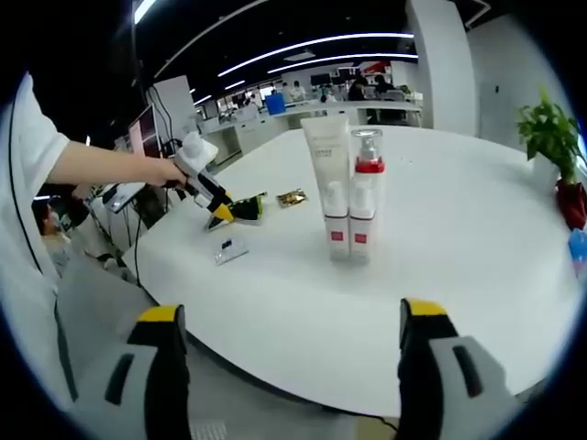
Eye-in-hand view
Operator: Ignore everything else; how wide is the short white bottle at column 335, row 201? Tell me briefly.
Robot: Roughly 2.8 centimeters.
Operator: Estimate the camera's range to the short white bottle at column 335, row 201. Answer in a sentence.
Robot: The short white bottle at column 335, row 201 sits about 21.3 centimeters away.
